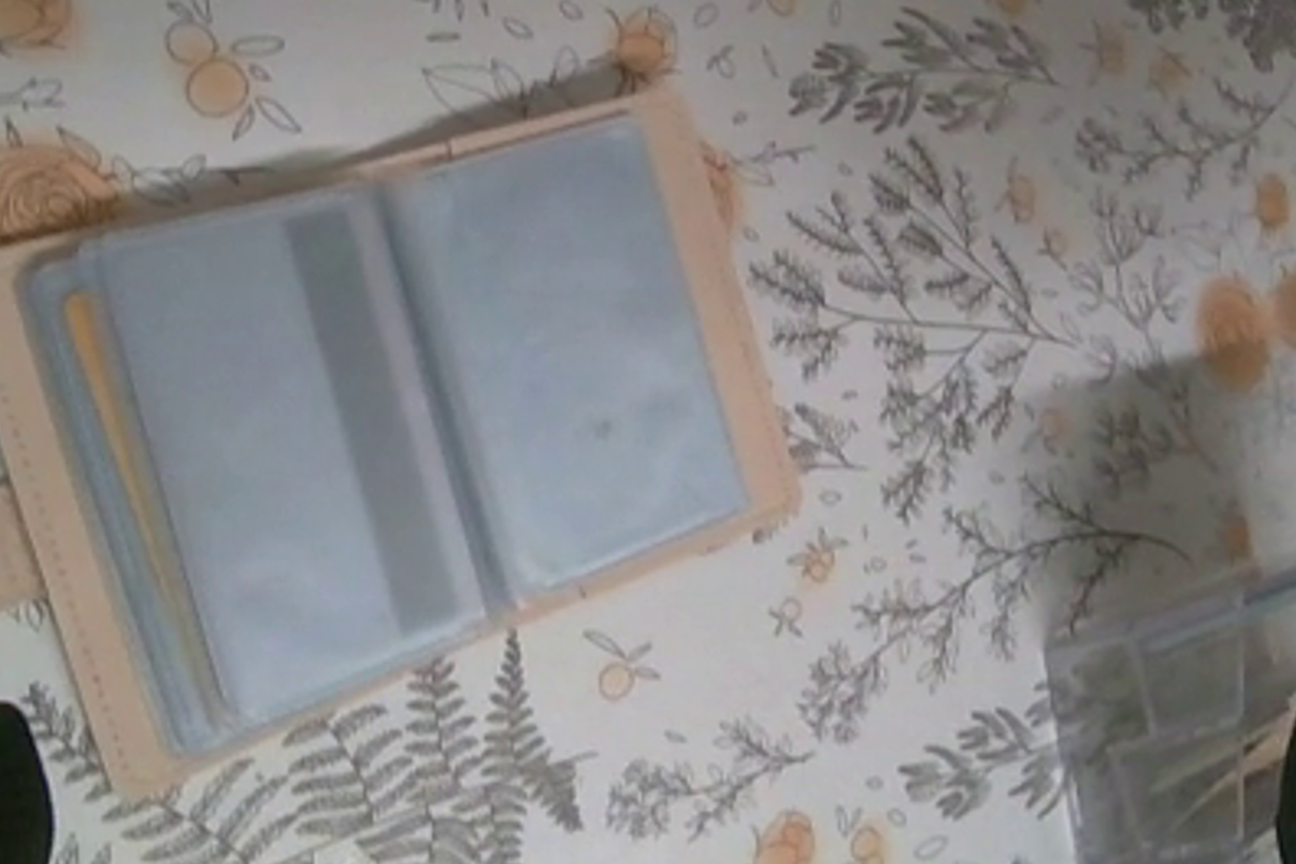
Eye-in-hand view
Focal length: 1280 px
Query: Of left or right, which half of the picture lacks the part of the card holder at (332, 430)?
Result: Right.
Query: Suppose I mirror this picture across its horizontal axis. Would the tan cover at (142, 764) then appear on the left or right?
Result: Left.
